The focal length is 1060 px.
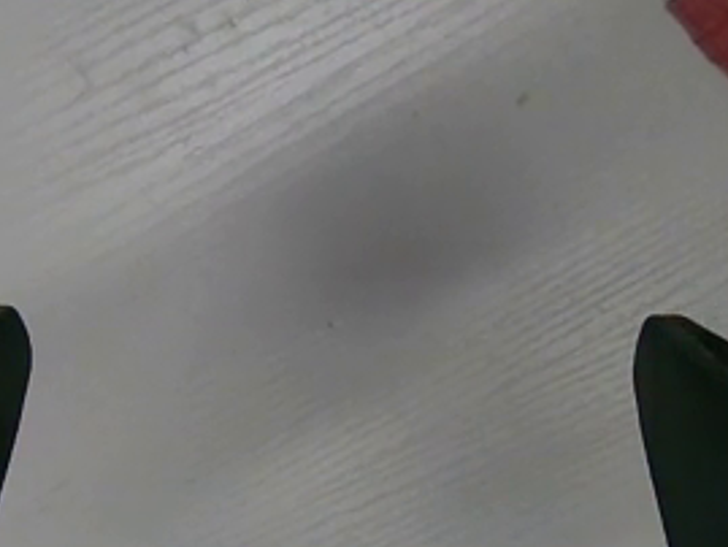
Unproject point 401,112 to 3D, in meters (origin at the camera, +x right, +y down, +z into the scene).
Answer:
(0.009, -0.040, 0.263)

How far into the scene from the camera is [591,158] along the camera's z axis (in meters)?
0.263

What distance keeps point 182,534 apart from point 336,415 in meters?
0.053

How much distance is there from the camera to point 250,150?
0.874ft

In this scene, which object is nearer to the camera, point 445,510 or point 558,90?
point 558,90

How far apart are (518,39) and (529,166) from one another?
32 mm

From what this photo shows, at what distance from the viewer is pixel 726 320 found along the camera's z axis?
0.885 ft

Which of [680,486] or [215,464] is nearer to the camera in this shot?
[680,486]

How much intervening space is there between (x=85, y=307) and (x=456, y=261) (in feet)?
0.317

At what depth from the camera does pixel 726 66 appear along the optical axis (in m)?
0.256

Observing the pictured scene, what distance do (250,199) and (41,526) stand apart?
10.6 cm

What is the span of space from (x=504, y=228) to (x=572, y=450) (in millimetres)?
61

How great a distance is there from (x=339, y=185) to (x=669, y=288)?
88 mm

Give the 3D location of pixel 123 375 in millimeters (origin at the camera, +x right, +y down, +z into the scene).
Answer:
(-63, 26, 278)

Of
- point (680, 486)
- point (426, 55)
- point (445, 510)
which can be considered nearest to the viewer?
point (680, 486)

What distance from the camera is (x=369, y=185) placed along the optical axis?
0.875 ft

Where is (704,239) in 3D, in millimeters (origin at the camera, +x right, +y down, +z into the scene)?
(86, -9, 266)

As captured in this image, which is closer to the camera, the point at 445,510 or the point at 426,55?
the point at 426,55

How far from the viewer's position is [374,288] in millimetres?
272

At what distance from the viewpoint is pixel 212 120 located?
265mm

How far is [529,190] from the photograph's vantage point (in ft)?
0.871

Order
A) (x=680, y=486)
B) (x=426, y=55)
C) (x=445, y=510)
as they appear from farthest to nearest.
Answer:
(x=445, y=510) → (x=426, y=55) → (x=680, y=486)

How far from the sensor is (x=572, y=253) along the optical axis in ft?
0.879
